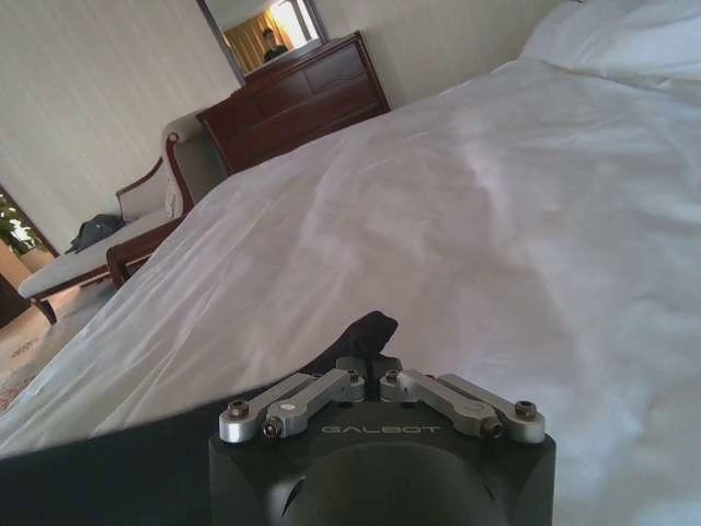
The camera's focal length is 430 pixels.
(1) With the spot at pixel column 107, row 416 as zero, what's the depth of the spot at pixel column 174, row 198? I need it in metres.
Solution: 2.39 metres
(2) How far is the spot at pixel column 207, row 181 away from the spot at pixel column 174, row 198? I need it in metres.
Solution: 0.27 metres
(3) Let me know the depth of the spot at pixel column 207, row 181. I need it in metres.
Solution: 2.99 metres
